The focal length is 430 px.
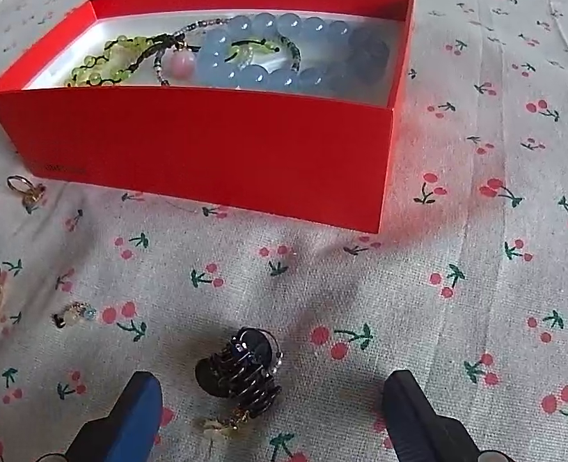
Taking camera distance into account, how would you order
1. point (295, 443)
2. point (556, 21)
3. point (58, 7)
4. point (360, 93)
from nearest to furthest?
point (295, 443)
point (360, 93)
point (556, 21)
point (58, 7)

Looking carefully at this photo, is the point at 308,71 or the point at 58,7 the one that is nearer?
the point at 308,71

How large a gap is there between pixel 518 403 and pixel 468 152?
10.9 cm

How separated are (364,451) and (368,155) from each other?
89mm

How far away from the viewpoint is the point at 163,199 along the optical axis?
0.577 feet

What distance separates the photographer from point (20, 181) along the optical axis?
195 mm

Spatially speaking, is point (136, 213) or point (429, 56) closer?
point (136, 213)

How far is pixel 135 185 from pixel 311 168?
84 millimetres

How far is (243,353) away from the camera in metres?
0.13

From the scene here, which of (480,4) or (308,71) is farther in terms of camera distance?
(480,4)

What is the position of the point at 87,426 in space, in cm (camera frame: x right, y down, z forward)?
(-4.5, 4.3, 8.3)

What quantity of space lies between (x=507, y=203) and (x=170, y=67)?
0.15 metres

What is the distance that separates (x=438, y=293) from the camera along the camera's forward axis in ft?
0.46

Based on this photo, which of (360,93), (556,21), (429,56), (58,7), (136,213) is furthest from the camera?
(58,7)

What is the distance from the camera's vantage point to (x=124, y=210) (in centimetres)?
17.4

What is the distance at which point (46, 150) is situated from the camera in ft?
0.59

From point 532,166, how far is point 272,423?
151mm

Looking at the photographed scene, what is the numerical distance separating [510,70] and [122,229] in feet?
0.72

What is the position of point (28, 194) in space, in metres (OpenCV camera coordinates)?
(-0.130, -0.022, 0.191)

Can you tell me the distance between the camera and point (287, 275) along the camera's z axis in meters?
0.15

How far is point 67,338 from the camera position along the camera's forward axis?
144 mm

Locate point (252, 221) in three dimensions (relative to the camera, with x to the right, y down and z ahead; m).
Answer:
(-0.012, -0.004, 0.164)

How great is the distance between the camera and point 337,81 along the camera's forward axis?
6.01 inches
